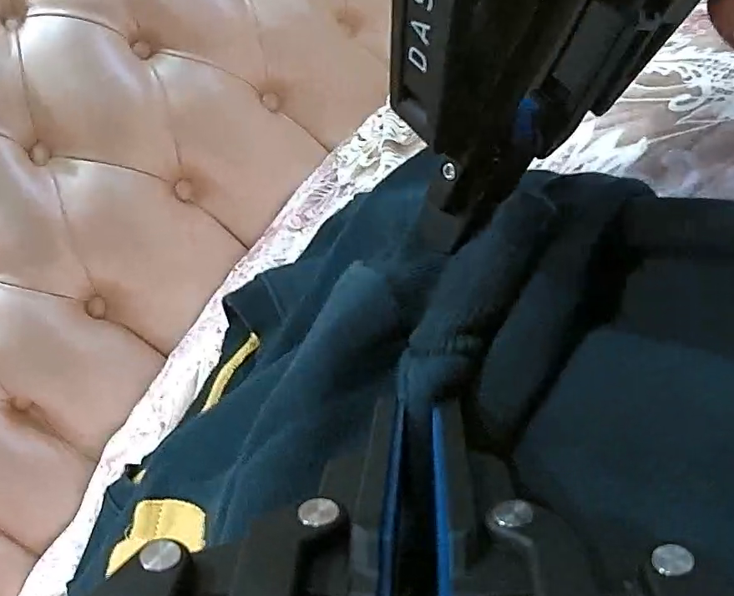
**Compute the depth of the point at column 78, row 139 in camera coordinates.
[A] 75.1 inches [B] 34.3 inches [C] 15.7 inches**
C

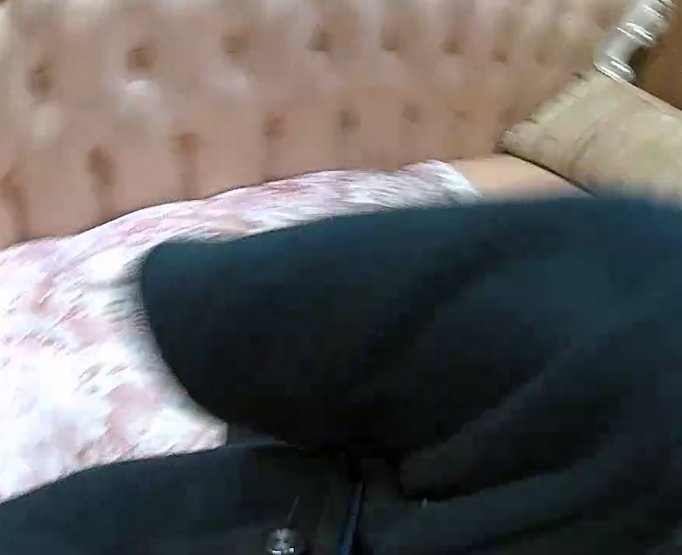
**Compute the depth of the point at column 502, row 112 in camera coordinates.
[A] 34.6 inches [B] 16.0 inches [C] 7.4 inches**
A

